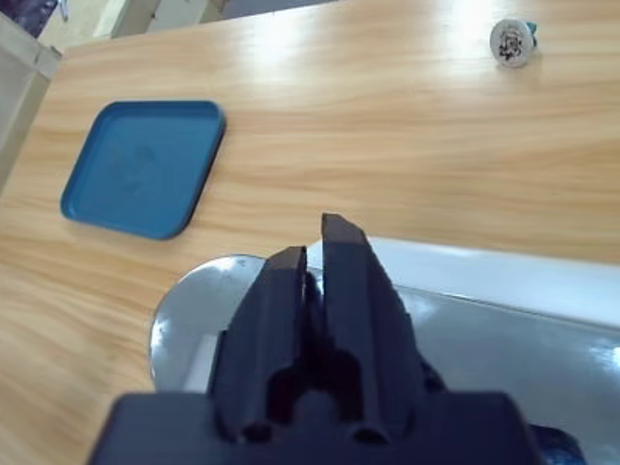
What depth does the camera see the point at column 59, row 290 at, in millimetres? Format: JSON

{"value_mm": 528}

What depth does the camera see the point at column 513, row 110 at, in millimetres? Format: JSON

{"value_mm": 344}

What depth does the camera see the point at column 25, row 45 at, in millimetres? Format: JSON

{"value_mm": 1071}

What depth does the camera see the point at column 475, row 36 at, in millimetres? Format: JSON

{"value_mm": 384}

What depth does the camera see the point at column 594, row 137 at, in millimetres? Format: JSON

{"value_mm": 310}

What depth does the camera see the point at column 101, row 148 at, in millimetres? Format: JSON

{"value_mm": 581}

